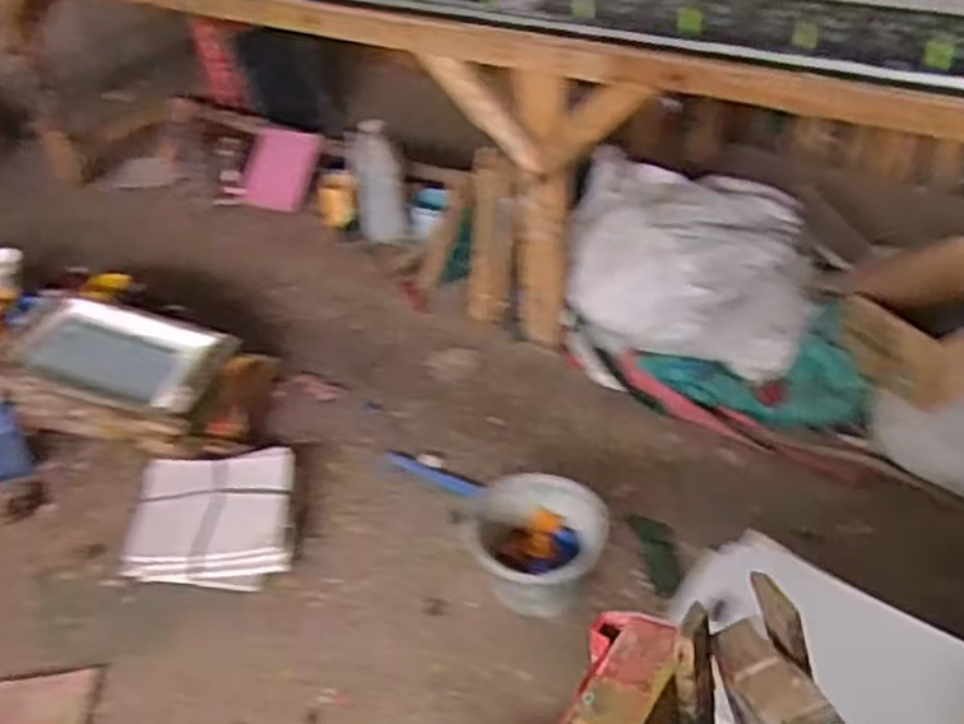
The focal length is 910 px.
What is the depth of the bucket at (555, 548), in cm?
161.9
